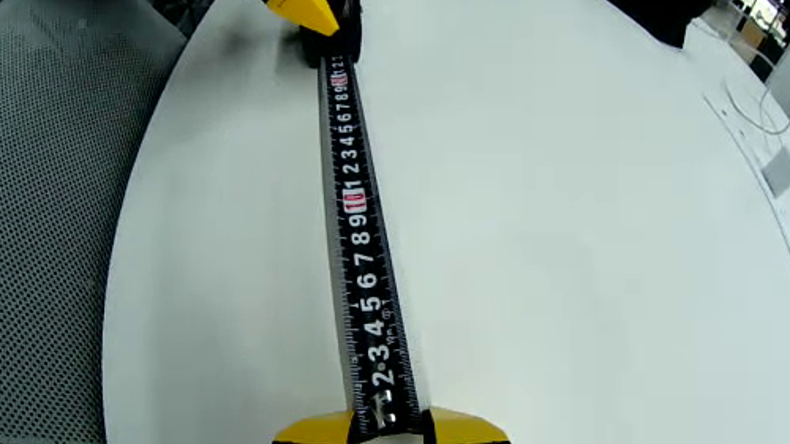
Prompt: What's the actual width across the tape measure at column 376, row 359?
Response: 2.4 cm

